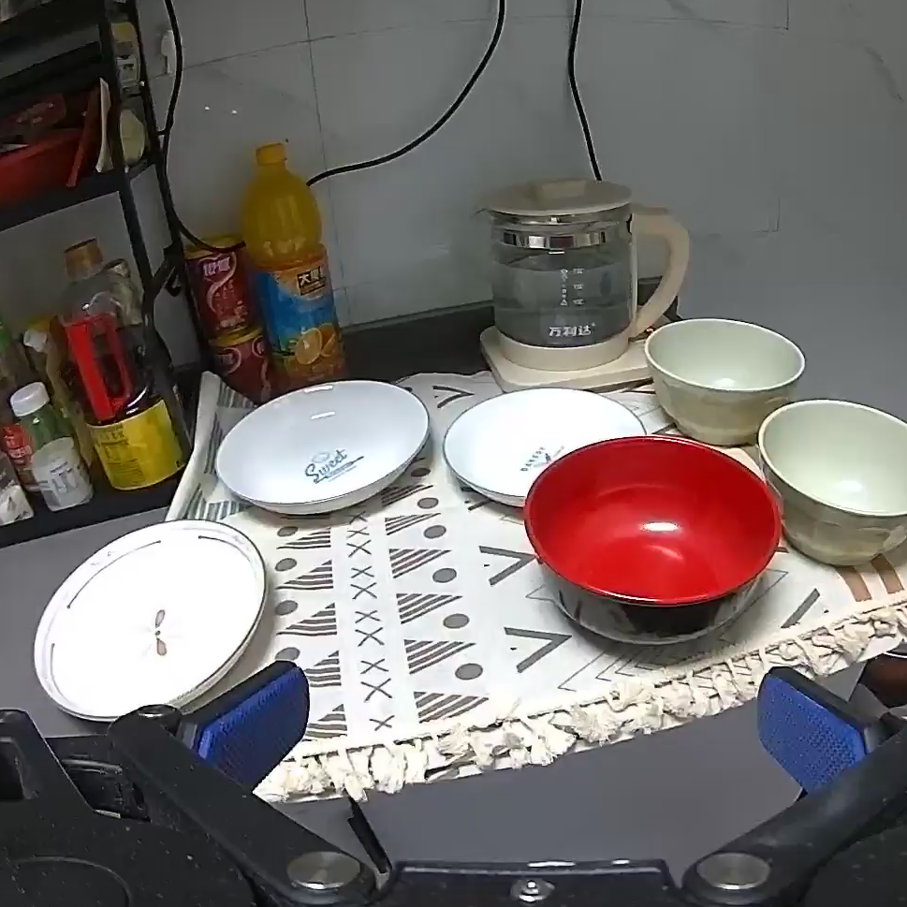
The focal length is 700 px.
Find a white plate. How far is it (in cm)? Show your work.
Position in the image: (322, 447)
Edges: (223, 481), (427, 413)
Size in the image = √((427 - 223)² + (481 - 413)²) = 215 px
Actual size ≈ 19.3 cm
Depth = focal length × actual size / size in the image = 700 × 19.3 / 215 = 62.8 cm
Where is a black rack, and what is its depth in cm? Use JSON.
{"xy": [56, 46], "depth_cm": 44.7}
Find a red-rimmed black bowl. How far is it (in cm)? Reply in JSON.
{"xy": [654, 536], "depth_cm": 49.7}
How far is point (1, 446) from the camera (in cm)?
55.6
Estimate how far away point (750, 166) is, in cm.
79.0
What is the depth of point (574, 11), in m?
0.619
